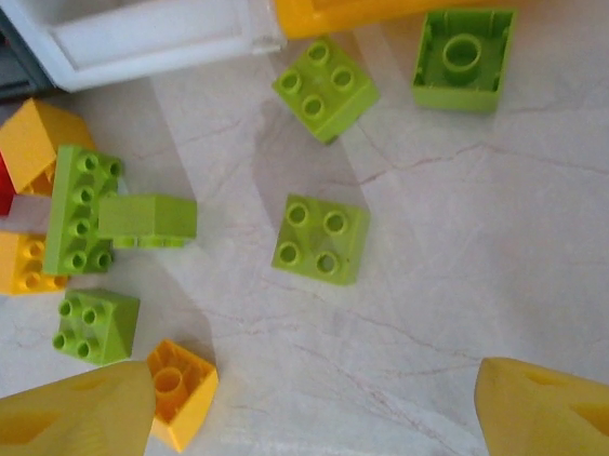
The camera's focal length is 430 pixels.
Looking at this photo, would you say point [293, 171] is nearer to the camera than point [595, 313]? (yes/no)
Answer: no
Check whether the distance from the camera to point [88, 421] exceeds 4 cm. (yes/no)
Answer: yes
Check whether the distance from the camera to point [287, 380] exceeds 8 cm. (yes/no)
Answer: yes
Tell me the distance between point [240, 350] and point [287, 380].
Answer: Estimated: 2.6 cm.
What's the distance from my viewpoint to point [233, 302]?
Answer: 20.2 cm or so.
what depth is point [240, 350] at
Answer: Approximately 19.9 cm.
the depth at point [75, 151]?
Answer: It's roughly 20.5 cm from the lens.
